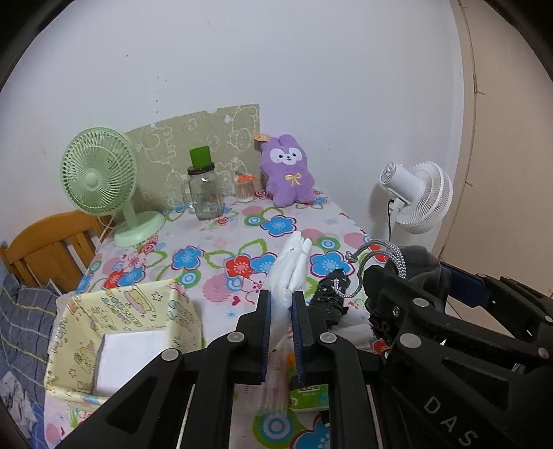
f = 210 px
Query: Any idea how wide the purple plush rabbit is?
Result: 120 millimetres
Query: So how far away from us is the green desk fan in this picture?
Result: 314 millimetres
